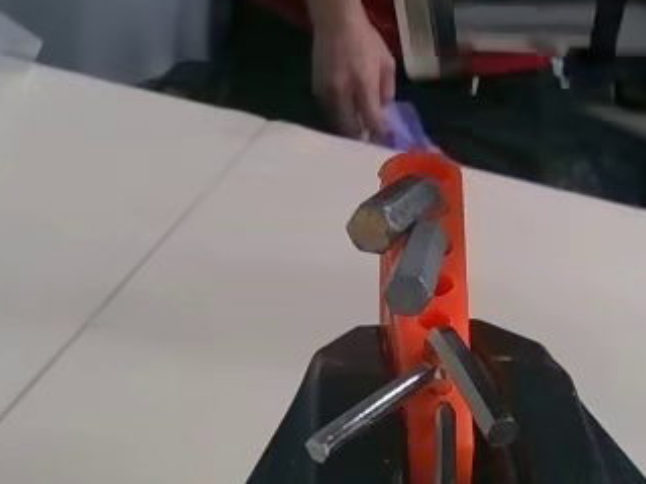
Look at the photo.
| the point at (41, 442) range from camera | 294 mm. |
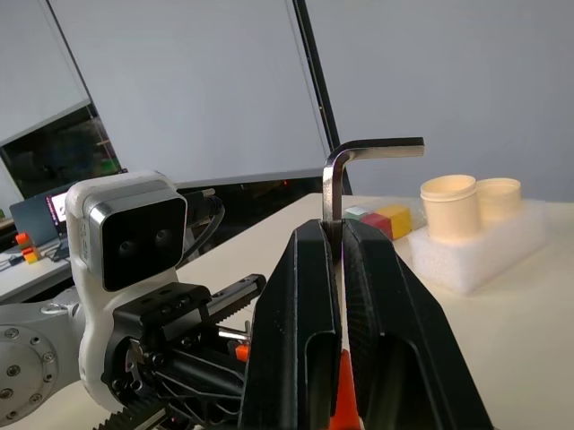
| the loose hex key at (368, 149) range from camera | 97 mm. |
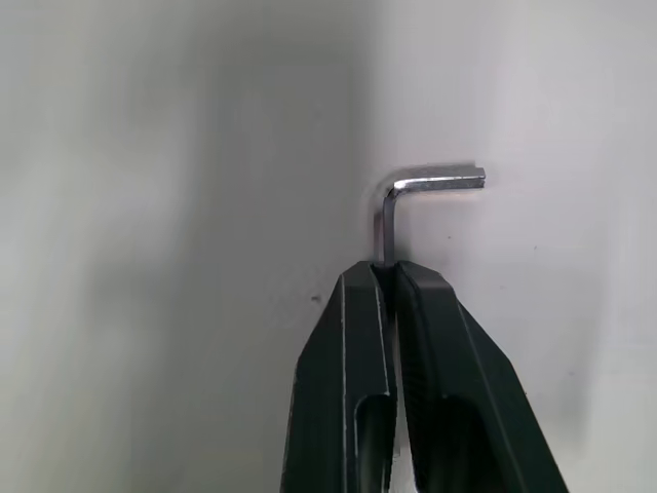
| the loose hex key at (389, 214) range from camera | 98 mm. |
